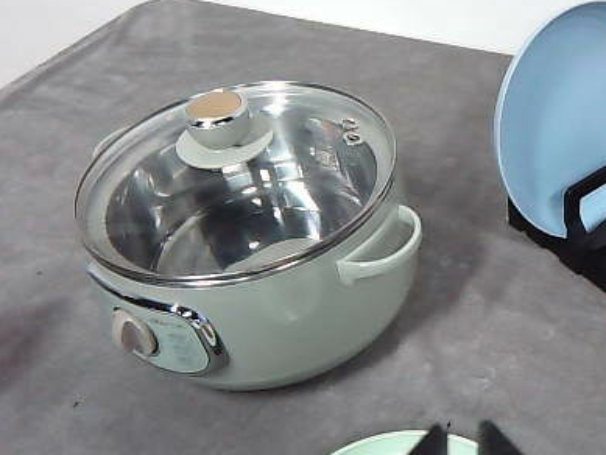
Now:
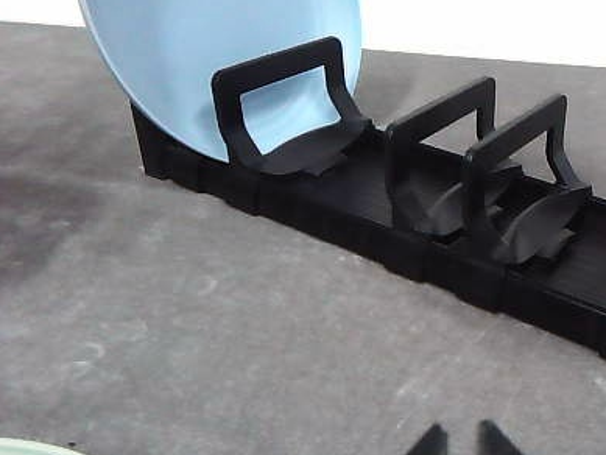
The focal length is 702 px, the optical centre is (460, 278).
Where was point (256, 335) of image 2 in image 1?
[577, 379]
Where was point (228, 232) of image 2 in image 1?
[561, 288]
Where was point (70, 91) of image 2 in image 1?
[456, 129]
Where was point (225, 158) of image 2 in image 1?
[564, 235]
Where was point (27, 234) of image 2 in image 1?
[446, 273]
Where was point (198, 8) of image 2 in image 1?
[560, 128]
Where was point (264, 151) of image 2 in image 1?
[589, 230]
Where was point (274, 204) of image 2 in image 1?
[592, 272]
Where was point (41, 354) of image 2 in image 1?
[464, 369]
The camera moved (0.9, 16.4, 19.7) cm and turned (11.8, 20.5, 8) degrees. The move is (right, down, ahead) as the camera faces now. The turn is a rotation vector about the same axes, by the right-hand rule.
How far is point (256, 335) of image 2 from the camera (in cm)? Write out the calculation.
In image 1: (577, 379)
Lens distortion: small
Corrected for the turn = (577, 379) rotated by (-11.8, -20.5, -8) degrees = (347, 534)
Parallax in y = 534 - 335 = 199 px
Pixels from centre = 534 - 278 = 256 px
Depth = (focal length * move down - pixels from centre * move ahead) / parallax = (702 * 16.4 - 256 * 19.7) / 199 = (11512.8 - 5043.2) / 199 = 6469.6 / 199 = 32.5 cm
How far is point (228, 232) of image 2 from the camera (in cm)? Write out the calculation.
In image 1: (561, 288)
Lens distortion: small
Corrected for the turn = (561, 288) rotated by (-11.8, -20.5, -8) degrees = (317, 441)
Parallax in y = 441 - 232 = 209 px
Pixels from centre = 441 - 278 = 163 px
Depth = (focal length * move down - pixels from centre * move ahead) / parallax = (702 * 16.4 - 163 * 19.7) / 209 = (11512.8 - 3211.1) / 209 = 8301.7 / 209 = 39.7 cm
